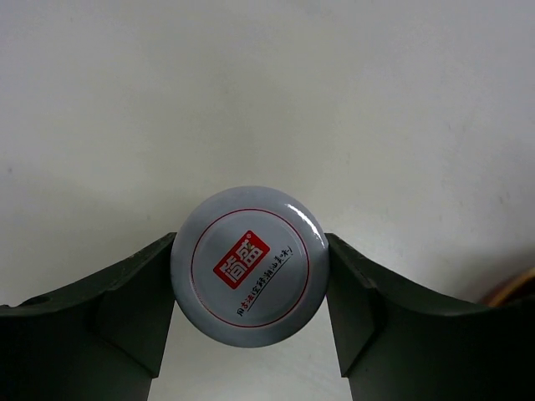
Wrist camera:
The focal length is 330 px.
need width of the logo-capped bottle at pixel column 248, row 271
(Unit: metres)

0.059

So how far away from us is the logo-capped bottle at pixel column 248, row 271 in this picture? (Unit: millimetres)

122

